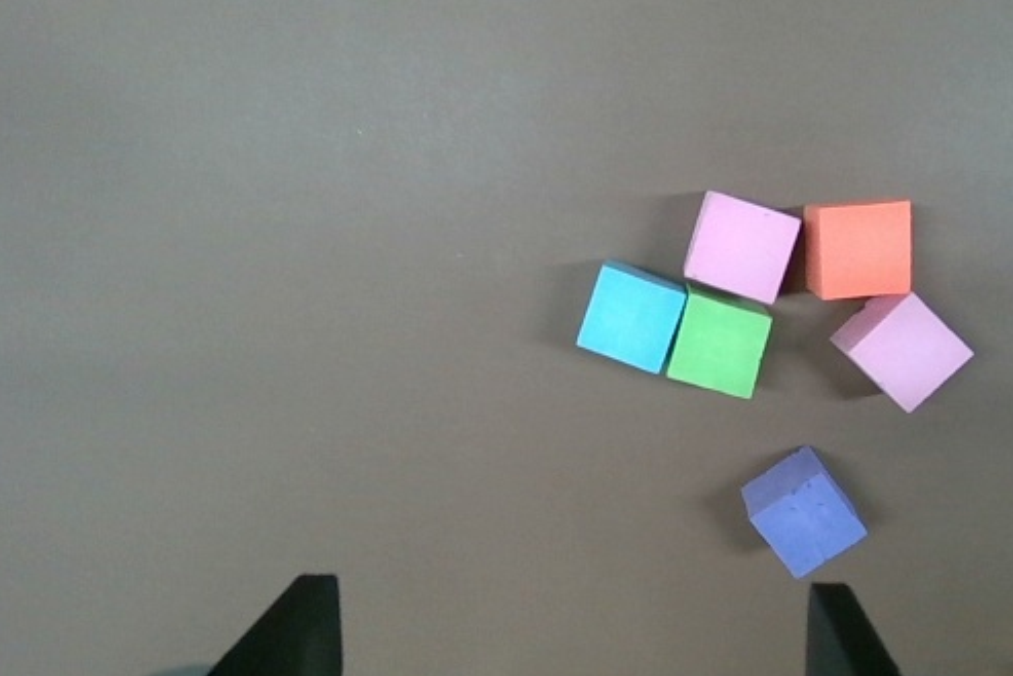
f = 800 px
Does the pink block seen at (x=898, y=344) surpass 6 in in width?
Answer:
no
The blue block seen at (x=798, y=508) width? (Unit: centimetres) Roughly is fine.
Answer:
6
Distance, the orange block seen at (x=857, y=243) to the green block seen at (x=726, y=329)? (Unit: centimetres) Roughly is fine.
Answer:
10
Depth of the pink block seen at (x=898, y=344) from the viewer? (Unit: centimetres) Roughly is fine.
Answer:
54
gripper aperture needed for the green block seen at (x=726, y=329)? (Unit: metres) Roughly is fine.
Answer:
0.06
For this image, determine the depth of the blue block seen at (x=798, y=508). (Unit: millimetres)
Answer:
564
